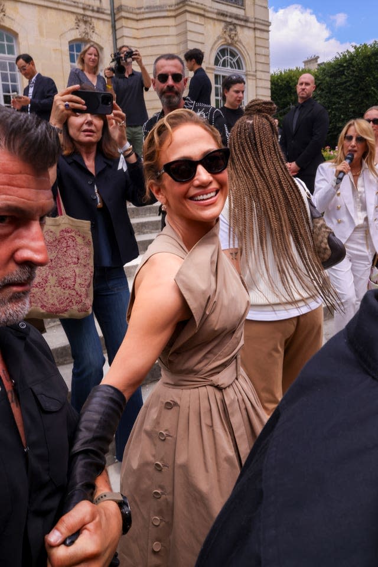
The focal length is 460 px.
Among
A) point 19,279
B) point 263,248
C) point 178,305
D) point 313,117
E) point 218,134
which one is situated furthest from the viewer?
point 313,117

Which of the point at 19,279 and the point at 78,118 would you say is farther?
the point at 78,118

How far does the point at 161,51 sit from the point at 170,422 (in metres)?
16.8

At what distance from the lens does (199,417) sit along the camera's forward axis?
1.69 meters

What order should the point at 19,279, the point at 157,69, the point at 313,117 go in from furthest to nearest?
1. the point at 313,117
2. the point at 157,69
3. the point at 19,279

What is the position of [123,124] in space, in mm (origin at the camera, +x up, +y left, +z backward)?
(1018, 421, -2936)

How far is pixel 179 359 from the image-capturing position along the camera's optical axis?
172 cm

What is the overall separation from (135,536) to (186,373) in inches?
25.8

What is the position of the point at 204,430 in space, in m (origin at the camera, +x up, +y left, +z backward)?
(-0.54, -0.06, -1.68)

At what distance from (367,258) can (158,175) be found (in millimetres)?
2980

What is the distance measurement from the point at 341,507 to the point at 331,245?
2309 millimetres

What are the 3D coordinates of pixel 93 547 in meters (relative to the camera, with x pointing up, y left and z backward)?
(-0.63, 0.23, -1.10)

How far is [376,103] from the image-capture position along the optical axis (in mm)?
23672

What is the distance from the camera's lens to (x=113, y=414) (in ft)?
4.76

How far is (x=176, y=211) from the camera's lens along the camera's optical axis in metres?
1.88

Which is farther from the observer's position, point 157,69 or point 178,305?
point 157,69

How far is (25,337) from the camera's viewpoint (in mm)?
1250

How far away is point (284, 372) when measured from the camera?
279 cm

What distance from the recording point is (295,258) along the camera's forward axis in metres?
2.57

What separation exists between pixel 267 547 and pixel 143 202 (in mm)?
2527

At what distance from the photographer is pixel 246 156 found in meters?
2.63

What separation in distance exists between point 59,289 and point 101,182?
73 cm

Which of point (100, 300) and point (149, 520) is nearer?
point (149, 520)
